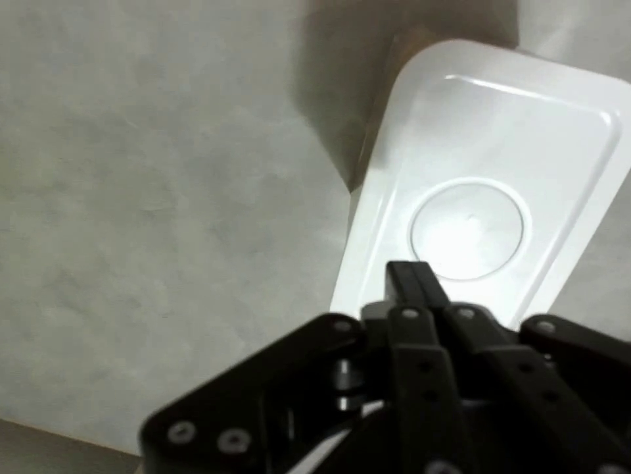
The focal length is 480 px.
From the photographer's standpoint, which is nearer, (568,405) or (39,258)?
(568,405)

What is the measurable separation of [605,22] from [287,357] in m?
0.333

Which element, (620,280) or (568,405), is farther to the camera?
(620,280)

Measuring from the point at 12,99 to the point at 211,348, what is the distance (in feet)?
0.930

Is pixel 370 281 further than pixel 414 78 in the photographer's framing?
Yes

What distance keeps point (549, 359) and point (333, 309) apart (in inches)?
5.96

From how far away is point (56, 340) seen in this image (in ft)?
1.706

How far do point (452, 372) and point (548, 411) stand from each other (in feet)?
0.061

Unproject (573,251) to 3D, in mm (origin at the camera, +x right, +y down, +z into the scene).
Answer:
(119, 7, 220)

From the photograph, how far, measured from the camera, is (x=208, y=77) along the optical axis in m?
0.364

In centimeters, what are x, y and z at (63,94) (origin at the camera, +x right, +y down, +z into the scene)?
(-19.8, -11.2, 38.5)

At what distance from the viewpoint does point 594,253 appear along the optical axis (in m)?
0.397

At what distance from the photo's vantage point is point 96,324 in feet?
1.644

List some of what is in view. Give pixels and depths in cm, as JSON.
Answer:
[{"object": "lid", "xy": [497, 138], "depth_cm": 20.0}]

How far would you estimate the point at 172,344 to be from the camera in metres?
0.502

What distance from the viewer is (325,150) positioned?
0.381 m

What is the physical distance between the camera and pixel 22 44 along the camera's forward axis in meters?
0.369

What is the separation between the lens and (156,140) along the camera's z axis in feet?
1.292
